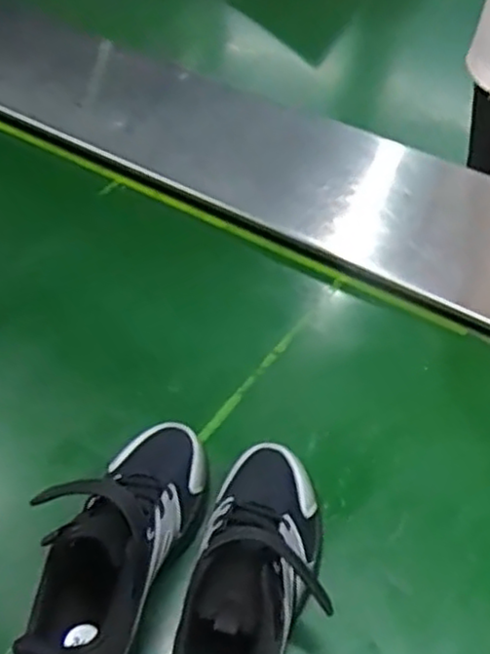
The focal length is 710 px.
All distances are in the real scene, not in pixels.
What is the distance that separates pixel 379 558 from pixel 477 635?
95 millimetres

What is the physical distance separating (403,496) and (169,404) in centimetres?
24.0

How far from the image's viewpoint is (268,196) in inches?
38.56

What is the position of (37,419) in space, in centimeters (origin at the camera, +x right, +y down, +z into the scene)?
(-20.5, 9.1, 70.3)

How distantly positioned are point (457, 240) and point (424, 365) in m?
0.194

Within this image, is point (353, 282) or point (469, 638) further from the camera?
point (353, 282)

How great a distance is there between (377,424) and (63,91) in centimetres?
76.8

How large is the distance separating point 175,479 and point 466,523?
0.839 feet

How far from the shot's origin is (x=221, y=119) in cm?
95.5

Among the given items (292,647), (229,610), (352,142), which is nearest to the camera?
(229,610)

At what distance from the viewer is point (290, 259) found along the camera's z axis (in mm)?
817

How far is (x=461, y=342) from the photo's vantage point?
746 millimetres

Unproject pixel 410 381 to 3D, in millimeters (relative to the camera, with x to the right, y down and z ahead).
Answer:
(168, 55, 714)

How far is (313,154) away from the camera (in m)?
0.951

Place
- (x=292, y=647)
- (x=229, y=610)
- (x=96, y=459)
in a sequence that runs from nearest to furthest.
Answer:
(x=229, y=610), (x=292, y=647), (x=96, y=459)

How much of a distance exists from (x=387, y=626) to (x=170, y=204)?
559 mm

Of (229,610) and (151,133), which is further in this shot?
(151,133)

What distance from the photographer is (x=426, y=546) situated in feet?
1.988

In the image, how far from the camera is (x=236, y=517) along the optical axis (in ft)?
1.796

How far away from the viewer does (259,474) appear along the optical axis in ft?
1.964

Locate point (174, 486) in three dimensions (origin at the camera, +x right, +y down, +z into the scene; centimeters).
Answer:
(-5.7, 13.0, 57.5)

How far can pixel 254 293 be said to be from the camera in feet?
2.557

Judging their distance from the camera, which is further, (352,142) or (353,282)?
(352,142)
